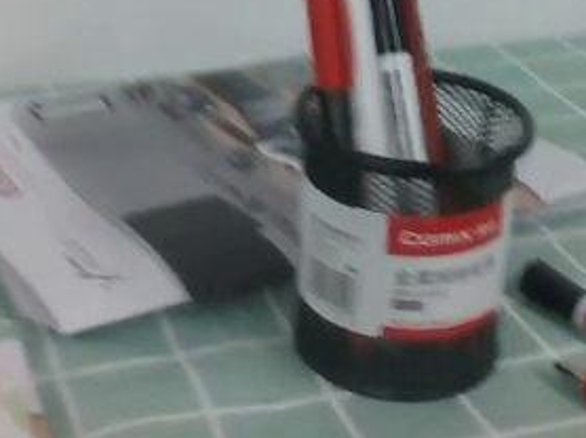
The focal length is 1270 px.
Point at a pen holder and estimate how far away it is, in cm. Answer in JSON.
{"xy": [403, 241], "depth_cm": 47.2}
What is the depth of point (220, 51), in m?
0.800
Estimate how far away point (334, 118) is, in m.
0.503
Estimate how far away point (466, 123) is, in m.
0.526
